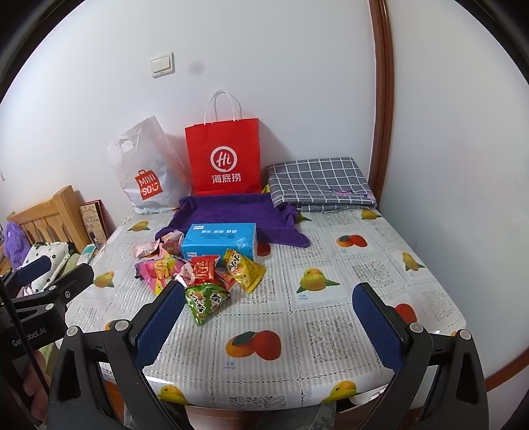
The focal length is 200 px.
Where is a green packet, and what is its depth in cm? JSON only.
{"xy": [204, 299], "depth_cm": 29.4}
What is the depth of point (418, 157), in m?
0.496
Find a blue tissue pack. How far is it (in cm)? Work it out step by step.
Location: (204, 239)
Opposite edges: (182, 242), (257, 241)
Span in pixels = √((257 - 182)² + (242 - 241)²) = 75 px
Physical span ≈ 15.8 cm
Distance = focal length × physical span / span in pixels = 200 × 15.8 / 75 = 42.1 cm
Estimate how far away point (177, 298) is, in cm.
9.7
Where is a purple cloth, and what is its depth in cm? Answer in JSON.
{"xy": [278, 218], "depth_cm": 57.1}
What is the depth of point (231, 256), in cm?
36.6
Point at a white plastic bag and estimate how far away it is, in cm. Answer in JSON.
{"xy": [153, 189], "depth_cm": 58.7}
